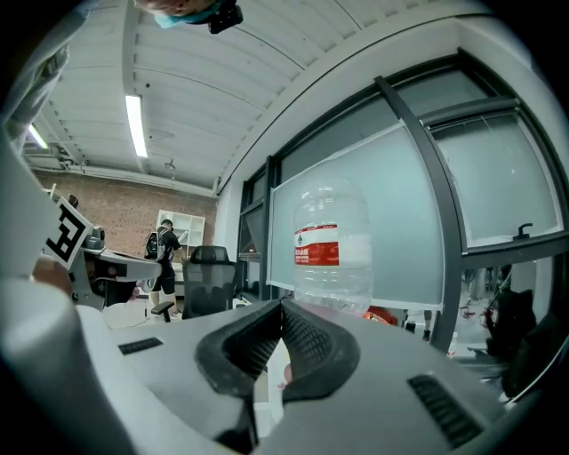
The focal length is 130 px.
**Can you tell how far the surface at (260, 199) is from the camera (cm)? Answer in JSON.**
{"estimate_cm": 187.5}

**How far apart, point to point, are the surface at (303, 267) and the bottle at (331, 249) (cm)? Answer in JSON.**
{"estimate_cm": 9.0}

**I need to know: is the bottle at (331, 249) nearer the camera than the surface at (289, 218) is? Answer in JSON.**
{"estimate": true}

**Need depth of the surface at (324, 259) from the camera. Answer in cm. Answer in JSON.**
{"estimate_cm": 30.8}

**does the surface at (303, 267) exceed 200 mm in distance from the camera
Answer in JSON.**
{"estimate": true}

